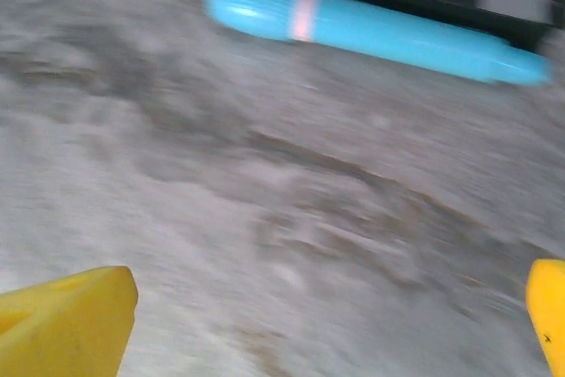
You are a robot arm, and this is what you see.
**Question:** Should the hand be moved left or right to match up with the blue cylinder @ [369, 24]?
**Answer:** right

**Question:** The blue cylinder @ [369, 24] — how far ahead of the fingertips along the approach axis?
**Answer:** roughly 19.9 centimeters

